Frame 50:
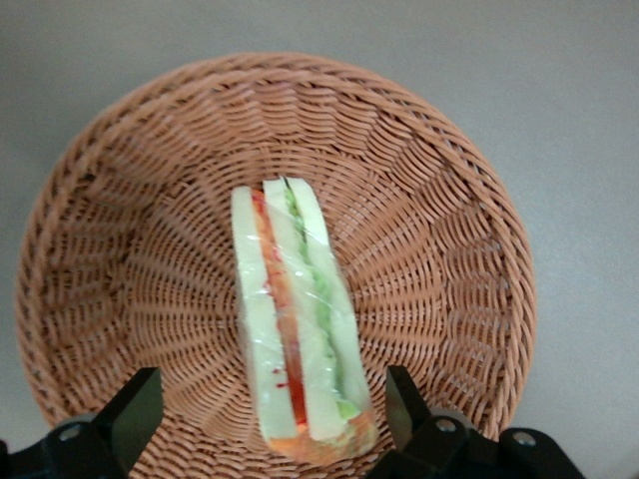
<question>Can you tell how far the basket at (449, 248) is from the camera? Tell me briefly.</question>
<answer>Looks like 244 millimetres.</answer>
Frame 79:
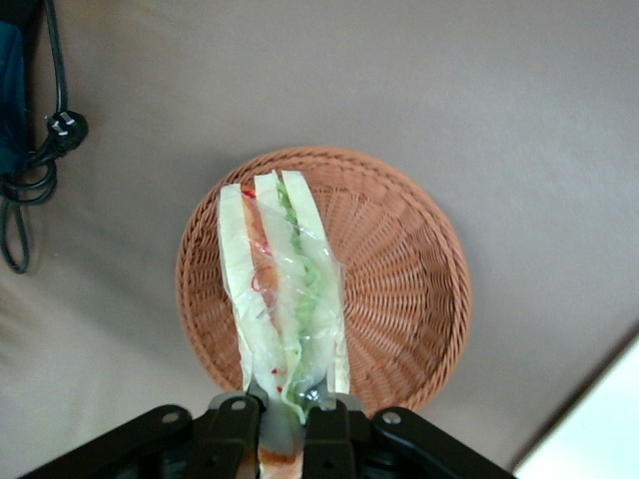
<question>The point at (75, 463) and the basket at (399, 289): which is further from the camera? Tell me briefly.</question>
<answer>The basket at (399, 289), by depth.</answer>
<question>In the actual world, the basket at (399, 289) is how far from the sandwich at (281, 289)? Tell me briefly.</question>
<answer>Around 261 millimetres.</answer>
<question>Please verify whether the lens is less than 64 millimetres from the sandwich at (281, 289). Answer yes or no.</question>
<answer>no</answer>
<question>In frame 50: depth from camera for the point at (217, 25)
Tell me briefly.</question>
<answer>Roughly 245 millimetres from the viewpoint.</answer>
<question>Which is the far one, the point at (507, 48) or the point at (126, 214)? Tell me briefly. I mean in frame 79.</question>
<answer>The point at (126, 214) is deeper.</answer>
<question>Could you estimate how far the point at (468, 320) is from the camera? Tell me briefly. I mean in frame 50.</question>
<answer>Its depth is about 243 millimetres.</answer>
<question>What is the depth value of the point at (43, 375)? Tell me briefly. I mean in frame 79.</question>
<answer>It's roughly 542 millimetres from the lens.</answer>
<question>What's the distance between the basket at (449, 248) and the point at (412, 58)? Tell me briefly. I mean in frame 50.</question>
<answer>My estimate is 123 millimetres.</answer>
